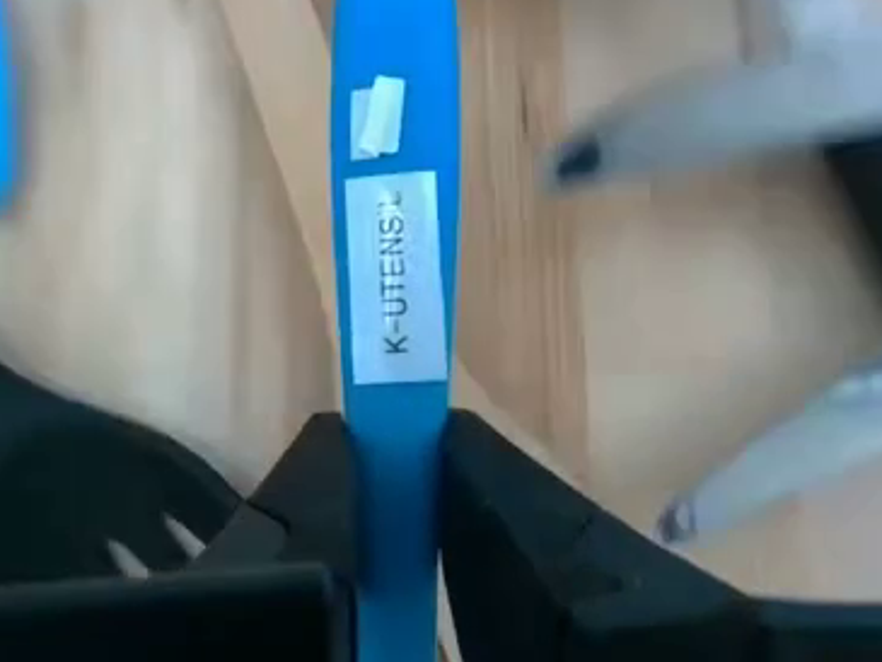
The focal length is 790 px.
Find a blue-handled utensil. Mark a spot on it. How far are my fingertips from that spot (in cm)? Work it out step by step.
Where the fingertips would meet: at (418, 452), depth ≈ 11.0 cm
Blue-handled utensil: at (397, 27), depth ≈ 10.3 cm
Ahead = object depth − fingertip depth = 10.3 − 11.0 = -0.7 cm
Right of the fingertips ≈ -0.3 cm
Down from the fingertips ≈ -5.7 cm
Total distance = √(ahead² + right² + down²) = √((-0.7)² + (-0.3)² + (-5.7)²) = 5.8 cm
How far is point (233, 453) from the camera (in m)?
0.167
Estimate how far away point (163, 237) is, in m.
0.178
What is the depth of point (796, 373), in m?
0.171
